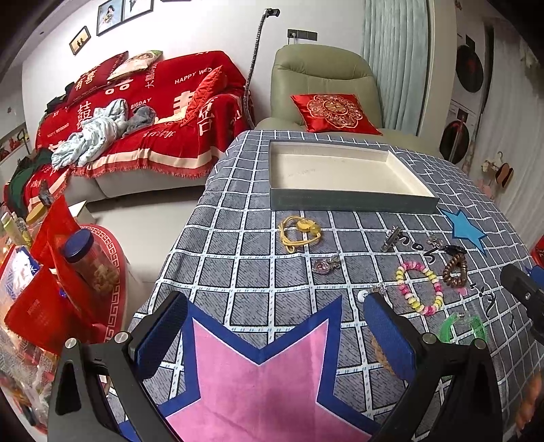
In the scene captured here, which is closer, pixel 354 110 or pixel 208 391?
pixel 208 391

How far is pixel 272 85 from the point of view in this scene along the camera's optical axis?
113.2 centimetres

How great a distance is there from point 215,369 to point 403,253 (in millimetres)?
244

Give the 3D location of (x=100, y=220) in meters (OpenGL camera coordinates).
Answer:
(-1.246, 0.084, -1.122)

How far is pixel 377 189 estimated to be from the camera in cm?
33.6

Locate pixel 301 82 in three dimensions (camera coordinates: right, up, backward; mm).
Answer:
(173, 958, -1083)

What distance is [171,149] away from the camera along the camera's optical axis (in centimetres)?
91.5

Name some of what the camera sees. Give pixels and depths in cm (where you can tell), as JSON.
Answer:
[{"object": "red-covered sofa", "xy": [161, 146], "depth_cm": 90.4}, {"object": "green bangle", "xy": [464, 328]}, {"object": "green armchair", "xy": [323, 78], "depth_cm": 108.4}, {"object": "silver clip", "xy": [391, 239], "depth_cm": 24.1}, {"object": "empty shallow tray", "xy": [354, 201], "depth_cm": 27.7}, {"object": "small silver charm", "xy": [325, 264], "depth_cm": 21.5}]

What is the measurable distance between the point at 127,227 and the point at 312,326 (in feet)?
4.345

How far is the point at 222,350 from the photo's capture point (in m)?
0.152

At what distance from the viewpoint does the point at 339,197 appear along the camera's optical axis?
0.895 ft

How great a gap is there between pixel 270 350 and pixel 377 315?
0.332 ft

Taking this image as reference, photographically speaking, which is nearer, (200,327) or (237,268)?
(200,327)

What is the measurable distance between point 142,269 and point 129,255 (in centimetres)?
14.8

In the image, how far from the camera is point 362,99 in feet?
3.666

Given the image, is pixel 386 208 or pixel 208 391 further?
pixel 386 208

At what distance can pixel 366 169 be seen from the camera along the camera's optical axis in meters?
0.397

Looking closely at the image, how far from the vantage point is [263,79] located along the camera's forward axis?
1360mm
